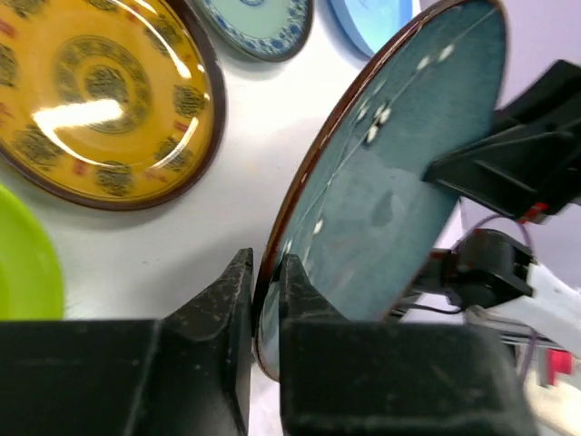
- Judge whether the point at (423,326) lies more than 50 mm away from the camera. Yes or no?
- No.
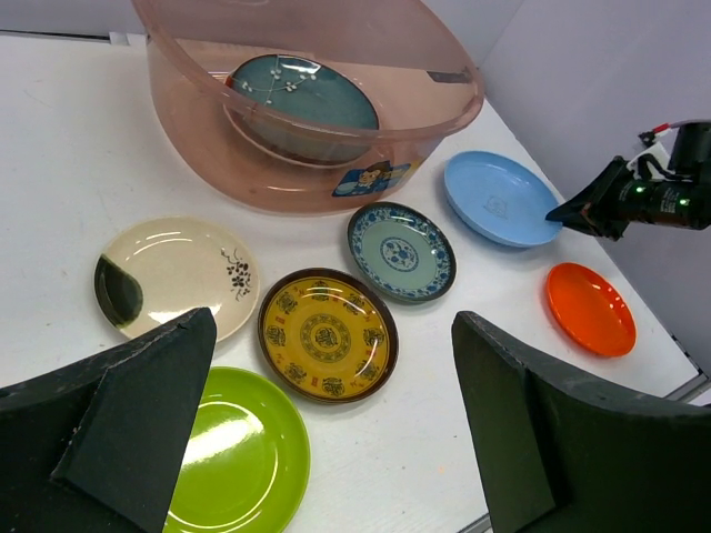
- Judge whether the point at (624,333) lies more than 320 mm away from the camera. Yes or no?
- Yes.
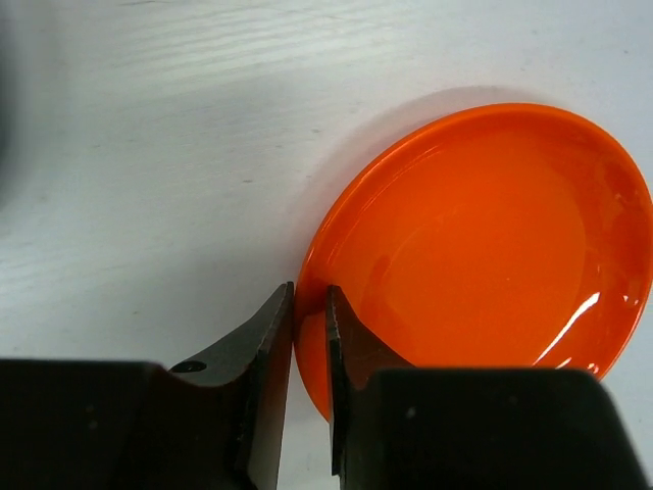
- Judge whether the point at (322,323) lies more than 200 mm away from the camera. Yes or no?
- No.
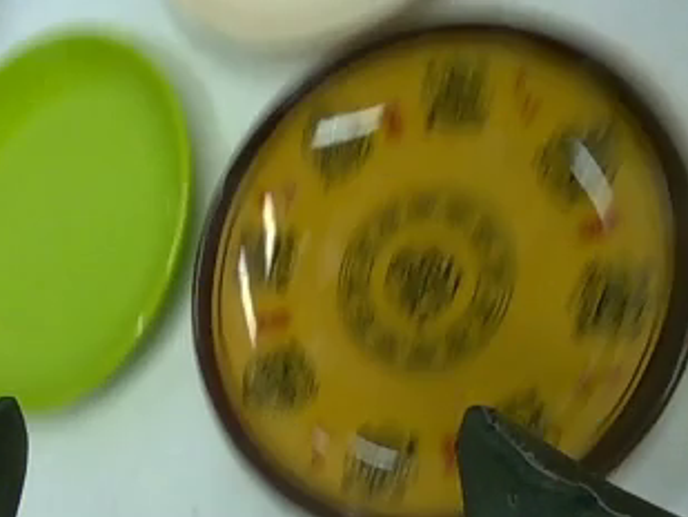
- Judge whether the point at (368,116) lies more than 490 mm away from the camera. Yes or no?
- No.
